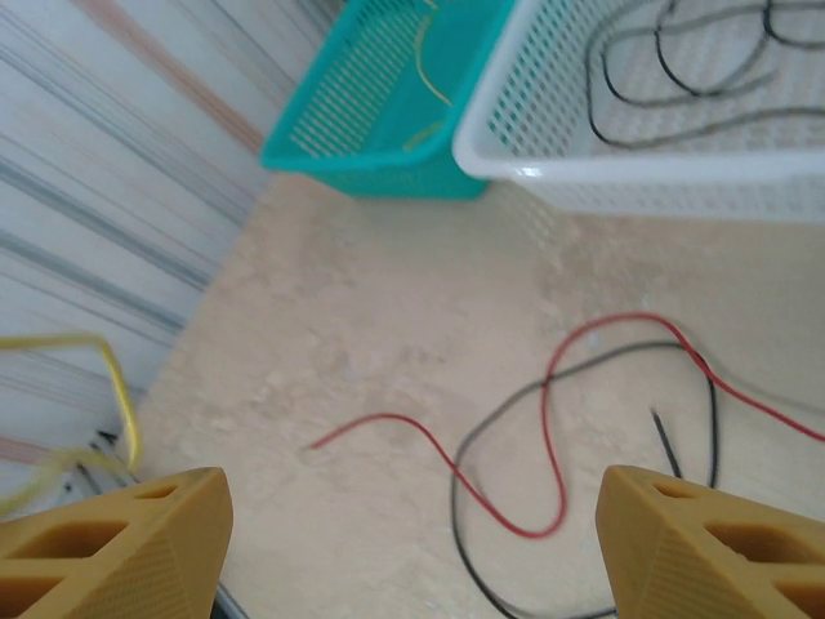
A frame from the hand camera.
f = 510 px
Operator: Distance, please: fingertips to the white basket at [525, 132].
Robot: approximately 13.9 inches
